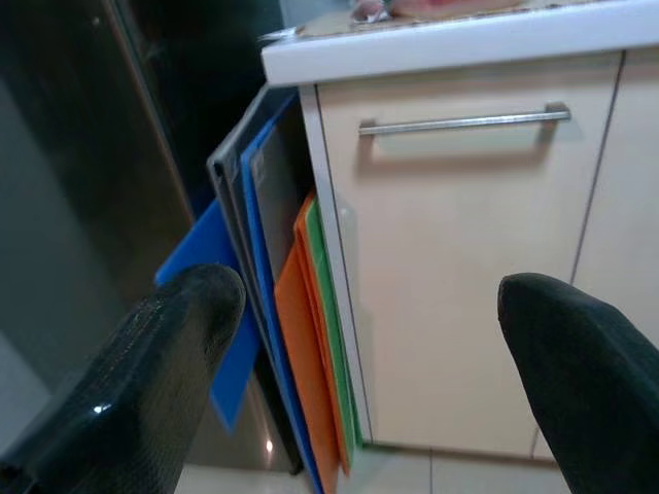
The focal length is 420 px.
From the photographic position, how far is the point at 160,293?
0.257 ft

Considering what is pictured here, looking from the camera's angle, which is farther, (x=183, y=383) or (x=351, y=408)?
(x=351, y=408)

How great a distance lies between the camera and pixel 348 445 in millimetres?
812

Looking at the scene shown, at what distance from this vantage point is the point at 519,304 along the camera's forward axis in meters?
0.092

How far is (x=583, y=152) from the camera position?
0.428 m

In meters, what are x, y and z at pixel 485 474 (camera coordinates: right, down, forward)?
(0.296, 0.440, 0.806)

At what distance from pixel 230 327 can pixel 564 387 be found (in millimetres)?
70

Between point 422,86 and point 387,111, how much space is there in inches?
1.69

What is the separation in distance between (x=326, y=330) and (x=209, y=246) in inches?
9.32

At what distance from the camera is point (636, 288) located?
0.505 meters

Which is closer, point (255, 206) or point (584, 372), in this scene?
point (584, 372)

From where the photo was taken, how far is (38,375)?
2.736ft

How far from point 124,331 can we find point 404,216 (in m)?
0.460

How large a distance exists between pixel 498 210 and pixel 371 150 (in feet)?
0.534

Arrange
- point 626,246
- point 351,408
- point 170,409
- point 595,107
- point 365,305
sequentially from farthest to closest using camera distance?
1. point 351,408
2. point 365,305
3. point 626,246
4. point 595,107
5. point 170,409

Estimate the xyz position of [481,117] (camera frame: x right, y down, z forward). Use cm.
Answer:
(15.2, -13.3, 42.5)

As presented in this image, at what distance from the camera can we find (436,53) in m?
0.393

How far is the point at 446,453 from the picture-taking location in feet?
2.775

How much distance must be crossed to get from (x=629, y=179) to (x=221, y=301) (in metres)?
0.489

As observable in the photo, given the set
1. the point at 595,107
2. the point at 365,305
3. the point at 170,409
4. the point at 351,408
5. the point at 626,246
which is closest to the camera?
the point at 170,409

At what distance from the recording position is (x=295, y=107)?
1.570 feet

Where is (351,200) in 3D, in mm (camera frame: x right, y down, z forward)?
(23, -58, 510)
